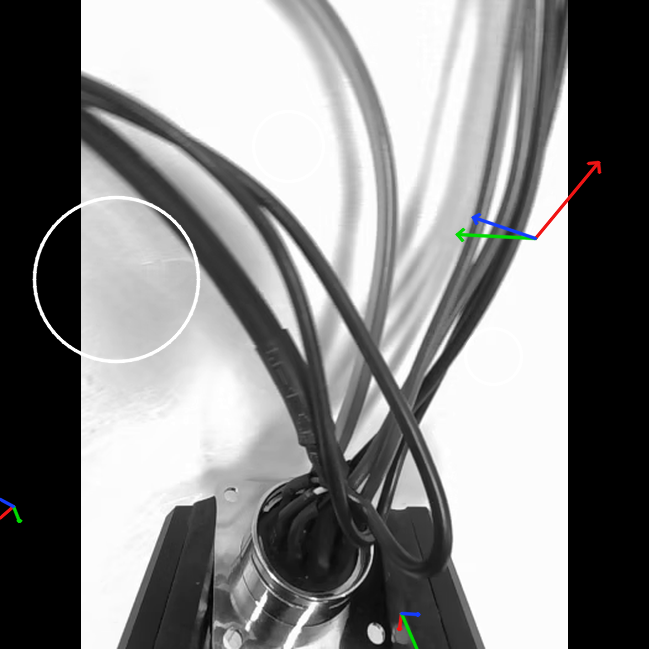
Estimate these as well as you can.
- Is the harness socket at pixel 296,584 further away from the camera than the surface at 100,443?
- No
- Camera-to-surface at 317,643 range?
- 3.6 inches
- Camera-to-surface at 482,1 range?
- 3.4 inches
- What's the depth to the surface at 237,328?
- 4.1 inches
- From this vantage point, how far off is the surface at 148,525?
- 4.8 inches
